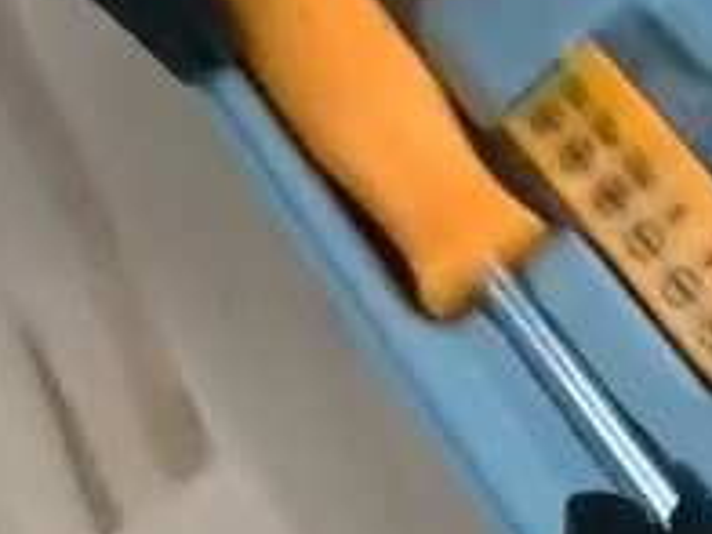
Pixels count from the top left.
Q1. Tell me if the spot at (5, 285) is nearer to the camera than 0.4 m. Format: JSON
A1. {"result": true}

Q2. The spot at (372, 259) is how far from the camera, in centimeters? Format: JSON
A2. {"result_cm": 15.9}

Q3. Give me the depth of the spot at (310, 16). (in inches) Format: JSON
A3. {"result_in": 6.8}

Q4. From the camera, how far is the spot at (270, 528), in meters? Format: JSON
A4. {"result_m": 0.191}

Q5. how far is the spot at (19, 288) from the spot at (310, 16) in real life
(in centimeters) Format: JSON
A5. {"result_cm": 8.8}

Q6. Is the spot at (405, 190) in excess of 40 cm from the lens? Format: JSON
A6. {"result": false}

